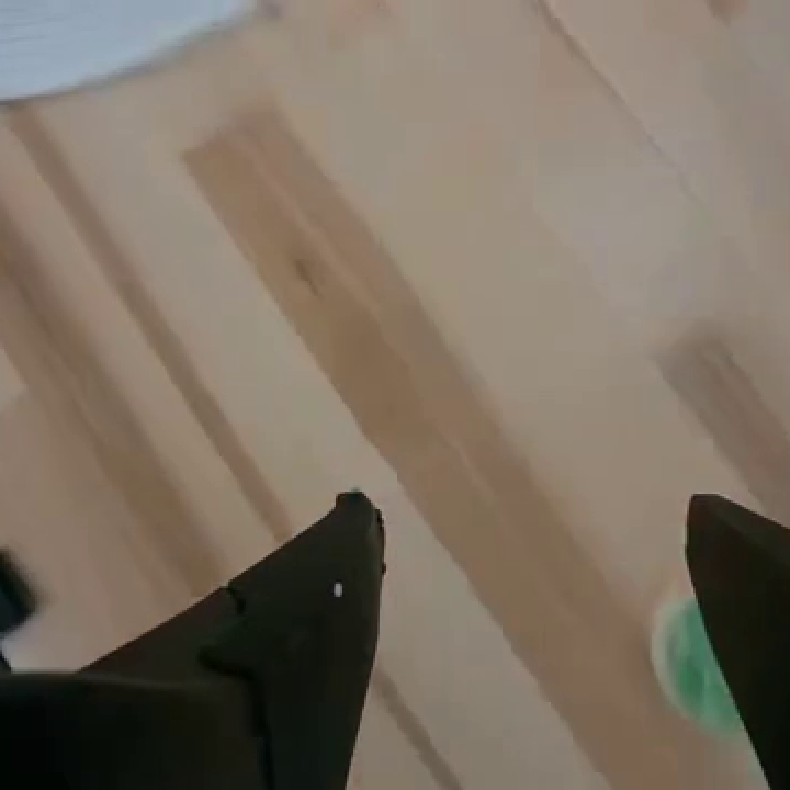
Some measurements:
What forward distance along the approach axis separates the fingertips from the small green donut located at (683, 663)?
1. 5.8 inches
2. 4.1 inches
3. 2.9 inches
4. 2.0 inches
3

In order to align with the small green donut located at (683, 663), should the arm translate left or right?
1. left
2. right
2

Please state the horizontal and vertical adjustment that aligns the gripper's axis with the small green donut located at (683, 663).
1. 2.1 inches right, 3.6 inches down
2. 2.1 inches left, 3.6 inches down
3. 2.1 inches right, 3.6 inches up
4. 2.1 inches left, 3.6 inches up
1

